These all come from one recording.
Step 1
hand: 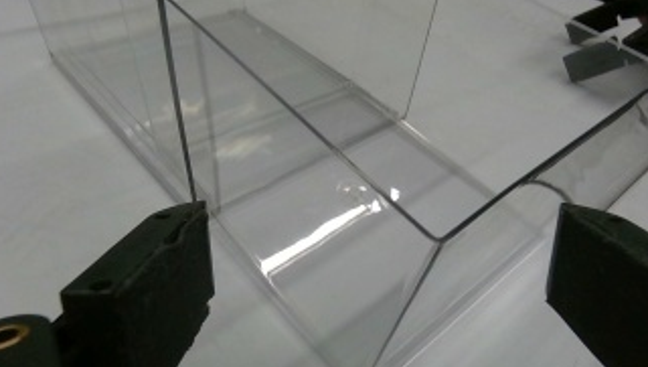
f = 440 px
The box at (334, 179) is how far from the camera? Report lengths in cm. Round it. 25 centimeters
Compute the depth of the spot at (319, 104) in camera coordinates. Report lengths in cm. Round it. 29 centimeters
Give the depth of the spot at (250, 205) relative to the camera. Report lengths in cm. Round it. 23 centimeters
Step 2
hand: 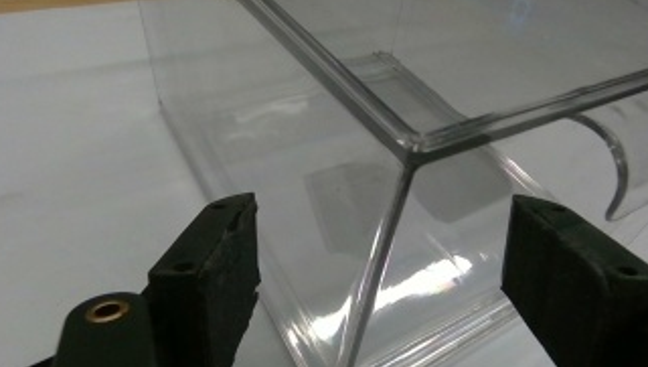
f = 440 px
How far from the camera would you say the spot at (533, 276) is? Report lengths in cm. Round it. 8 centimeters
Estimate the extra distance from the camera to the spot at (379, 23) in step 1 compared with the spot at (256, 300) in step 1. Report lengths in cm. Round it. 7 centimeters
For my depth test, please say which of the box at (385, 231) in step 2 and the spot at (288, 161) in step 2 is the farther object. the spot at (288, 161) in step 2
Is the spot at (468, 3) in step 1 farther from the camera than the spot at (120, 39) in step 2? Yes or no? no
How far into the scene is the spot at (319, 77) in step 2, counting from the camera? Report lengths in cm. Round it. 8 centimeters
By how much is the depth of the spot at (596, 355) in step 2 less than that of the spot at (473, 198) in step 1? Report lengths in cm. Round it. 18 centimeters
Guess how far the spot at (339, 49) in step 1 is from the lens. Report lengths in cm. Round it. 26 centimeters
